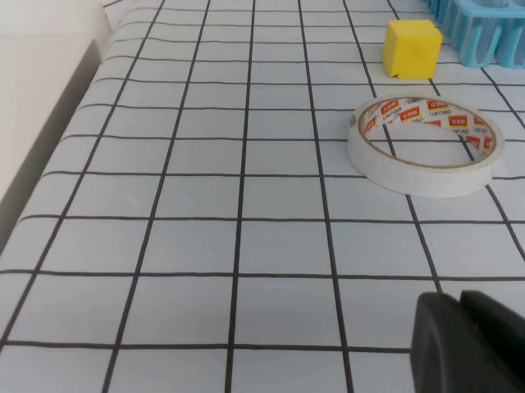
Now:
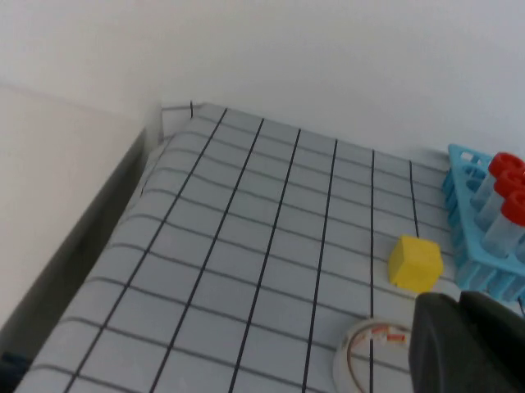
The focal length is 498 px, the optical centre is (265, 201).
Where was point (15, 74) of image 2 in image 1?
out of view
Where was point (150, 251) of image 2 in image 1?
[118, 106]
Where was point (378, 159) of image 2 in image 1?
out of view
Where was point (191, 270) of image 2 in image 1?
[168, 112]
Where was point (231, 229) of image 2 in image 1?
[203, 73]
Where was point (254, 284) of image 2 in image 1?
[242, 109]
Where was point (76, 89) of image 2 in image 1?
[9, 16]
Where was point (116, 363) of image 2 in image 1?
[105, 198]
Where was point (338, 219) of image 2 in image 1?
[318, 42]
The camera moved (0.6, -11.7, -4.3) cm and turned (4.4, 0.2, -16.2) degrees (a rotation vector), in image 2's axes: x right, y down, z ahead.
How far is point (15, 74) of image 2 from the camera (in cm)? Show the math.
In image 1: out of view, so can't triangulate
Estimated depth: about 73.6 cm
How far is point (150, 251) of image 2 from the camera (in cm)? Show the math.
In image 1: (118, 106)
Lens distortion: small
Corrected for the turn = (118, 106) rotated by (-4.4, -0.2, 16.2) degrees = (145, 108)
Shift in y = 108 - 251 = -143 px
Pixels from centre = 108 - 201 = -93 px
Depth = (focal length * move down - pixels from centre * move ahead) / shift = (498 * (-11.7) - (-93) * (-4.3)) / (-143) = (-5826.6 - 399.9) / (-143) = -6226.5 / (-143) = 43.5 cm
